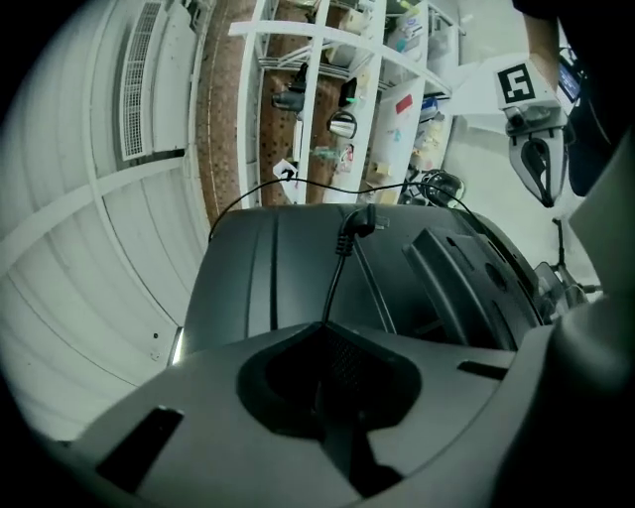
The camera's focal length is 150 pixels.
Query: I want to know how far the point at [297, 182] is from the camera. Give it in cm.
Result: 102.9cm
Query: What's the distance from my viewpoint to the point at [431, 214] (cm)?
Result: 29.5cm
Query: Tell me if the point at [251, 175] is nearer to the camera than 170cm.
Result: yep
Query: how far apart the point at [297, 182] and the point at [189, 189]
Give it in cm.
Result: 124.3cm
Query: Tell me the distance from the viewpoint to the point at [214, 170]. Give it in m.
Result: 1.277m
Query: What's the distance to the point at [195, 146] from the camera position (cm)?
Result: 106.0cm
